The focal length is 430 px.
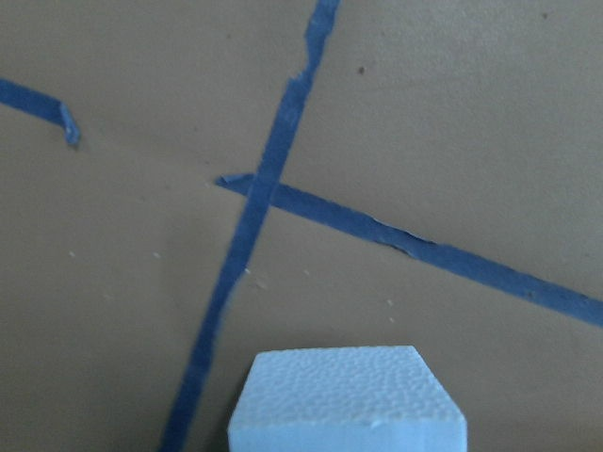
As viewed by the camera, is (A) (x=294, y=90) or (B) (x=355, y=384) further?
(A) (x=294, y=90)

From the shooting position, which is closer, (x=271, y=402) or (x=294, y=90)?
(x=271, y=402)

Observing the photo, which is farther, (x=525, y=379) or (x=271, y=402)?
(x=525, y=379)

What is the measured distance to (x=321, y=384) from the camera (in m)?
0.126

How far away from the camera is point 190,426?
0.167 metres

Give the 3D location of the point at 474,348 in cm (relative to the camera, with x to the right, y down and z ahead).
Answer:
(6.5, 4.7, 16.3)

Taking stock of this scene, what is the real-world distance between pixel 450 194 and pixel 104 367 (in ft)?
0.483

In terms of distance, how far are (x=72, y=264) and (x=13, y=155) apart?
4.7 centimetres

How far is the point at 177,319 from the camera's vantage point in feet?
0.542

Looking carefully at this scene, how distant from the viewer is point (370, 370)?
0.440ft

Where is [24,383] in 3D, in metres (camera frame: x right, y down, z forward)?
(-0.108, 0.062, 0.169)

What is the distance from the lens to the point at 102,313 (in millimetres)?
166

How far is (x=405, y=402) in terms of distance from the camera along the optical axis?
11.3 centimetres

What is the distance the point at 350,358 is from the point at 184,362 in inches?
2.56

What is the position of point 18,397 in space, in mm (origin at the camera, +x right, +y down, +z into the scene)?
(-111, 68, 169)

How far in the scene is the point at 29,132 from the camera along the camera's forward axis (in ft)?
0.542

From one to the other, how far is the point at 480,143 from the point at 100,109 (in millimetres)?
142

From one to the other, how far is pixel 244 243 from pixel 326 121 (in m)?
0.055

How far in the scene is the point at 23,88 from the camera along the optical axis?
0.540ft

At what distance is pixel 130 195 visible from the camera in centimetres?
16.4

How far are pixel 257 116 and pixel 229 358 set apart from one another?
9.2 centimetres
